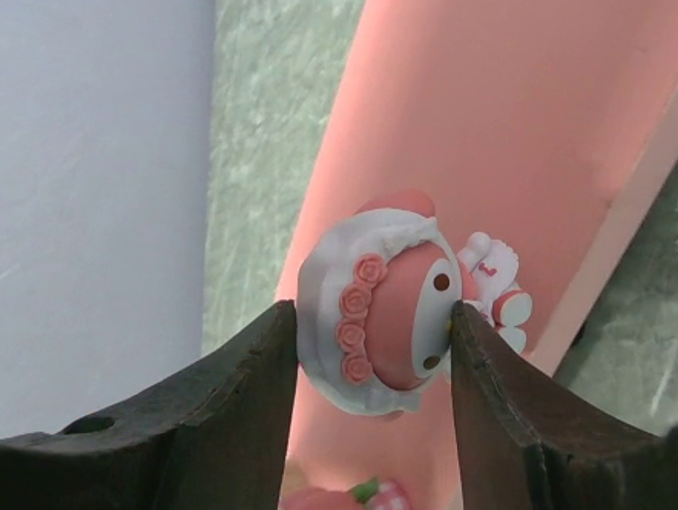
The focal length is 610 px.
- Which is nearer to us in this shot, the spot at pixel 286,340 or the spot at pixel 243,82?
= spot at pixel 286,340
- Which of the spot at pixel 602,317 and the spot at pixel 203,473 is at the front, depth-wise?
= spot at pixel 203,473
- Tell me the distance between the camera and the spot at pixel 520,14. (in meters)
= 0.190
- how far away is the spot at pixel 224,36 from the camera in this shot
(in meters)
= 0.601
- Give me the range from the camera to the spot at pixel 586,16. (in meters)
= 0.166
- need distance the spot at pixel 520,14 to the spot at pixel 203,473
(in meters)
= 0.174
